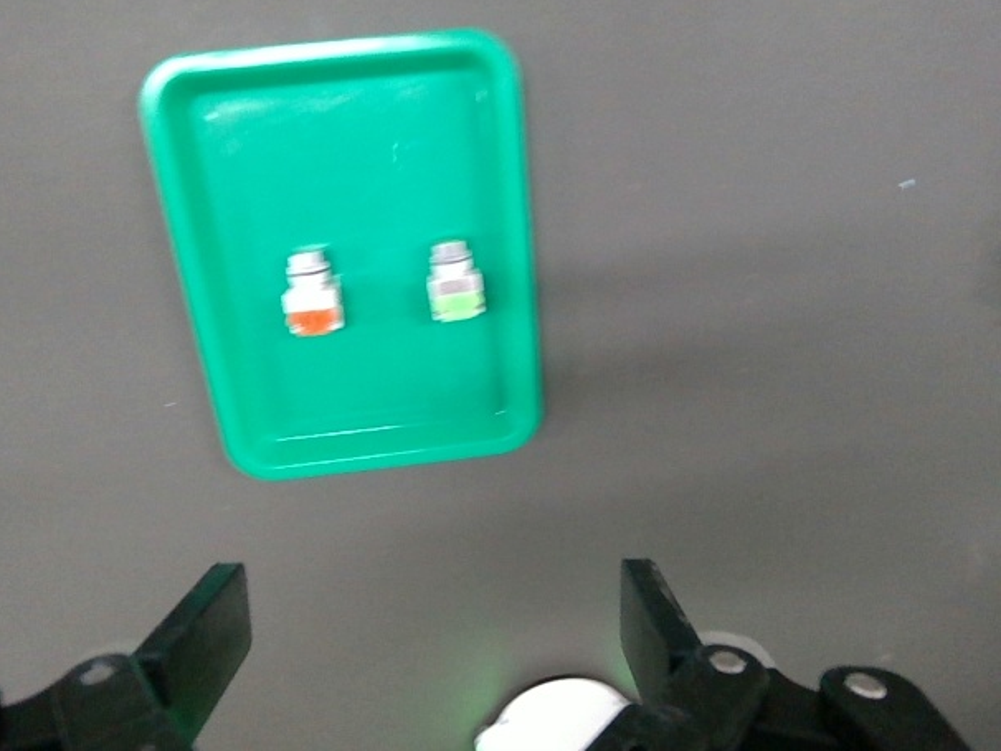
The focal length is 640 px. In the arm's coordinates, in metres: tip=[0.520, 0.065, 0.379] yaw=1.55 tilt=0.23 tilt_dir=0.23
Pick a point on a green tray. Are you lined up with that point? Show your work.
Green tray: at (367, 149)
Spot straight below the gripper: (436, 301)
Gap right in the image ~ -0.048 m
Gap up in the image ~ 0.116 m
Image right, in the arm's axes = (cos(yaw), sin(yaw)) = (cos(1.55), sin(1.55)) = (0.021, 1.000)
Image up, in the arm's axes = (-sin(yaw), cos(yaw)) = (-1.000, 0.021)
Move = gap right * image right + gap up * image up = -0.048 * (0.021, 1.000) + 0.116 * (-1.000, 0.021) = (-0.117, -0.046) m
New position = tip + move = (0.520, 0.065) + (-0.117, -0.046) = (0.403, 0.019) m
Distance to move = sqrt((-0.117)**2 + (-0.046)**2) = 0.126 m
Lined up (within 0.02 m)? 0.126 >= 0.02, so no
